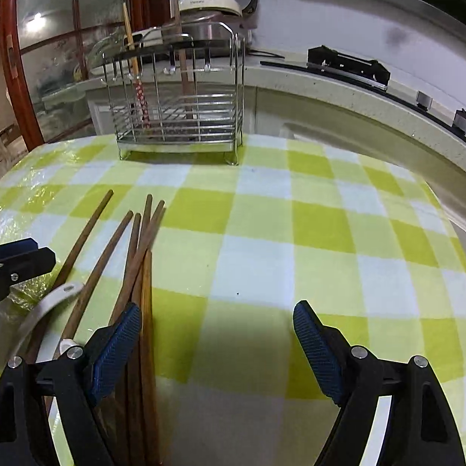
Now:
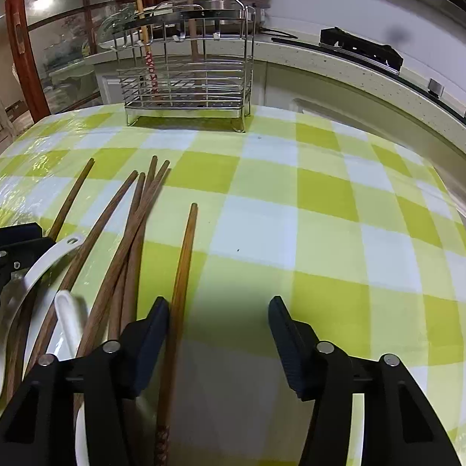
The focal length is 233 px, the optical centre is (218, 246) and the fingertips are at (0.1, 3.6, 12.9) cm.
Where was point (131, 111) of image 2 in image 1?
[123, 145]
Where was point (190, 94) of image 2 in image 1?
[182, 128]
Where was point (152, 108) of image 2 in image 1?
[144, 142]
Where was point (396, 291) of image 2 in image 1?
[394, 319]
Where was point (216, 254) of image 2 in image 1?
[217, 299]
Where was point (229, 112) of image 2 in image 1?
[221, 145]
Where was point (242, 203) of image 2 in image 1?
[240, 243]
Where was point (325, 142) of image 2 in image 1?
[318, 169]
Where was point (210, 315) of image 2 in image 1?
[213, 358]
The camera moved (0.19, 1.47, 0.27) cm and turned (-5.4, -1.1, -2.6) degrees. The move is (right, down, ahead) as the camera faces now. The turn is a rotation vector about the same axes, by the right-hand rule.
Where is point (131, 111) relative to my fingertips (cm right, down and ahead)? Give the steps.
Match in image 1: (123, 145)
Lens distortion: too large to triangulate
Depth: about 24.1 cm
Right of the camera: about -11.0 cm
Down from the camera: about -17.0 cm
From the fingertips = (right, down, depth) - fingertips = (-11.0, -17.0, 24.1) - (0.1, 3.6, 12.9) = (-11.1, -20.6, 11.2) cm
If I closed now, would that point be between the fingertips? no
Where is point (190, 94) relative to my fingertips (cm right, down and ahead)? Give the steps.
Match in image 1: (182, 128)
Lens distortion: too large to triangulate
Depth: about 21.0 cm
Right of the camera: about -3.0 cm
Down from the camera: about -16.3 cm
From the fingertips = (right, down, depth) - fingertips = (-3.0, -16.3, 21.0) - (0.1, 3.6, 12.9) = (-3.1, -19.9, 8.1) cm
If I closed now, would that point be between the fingertips? no
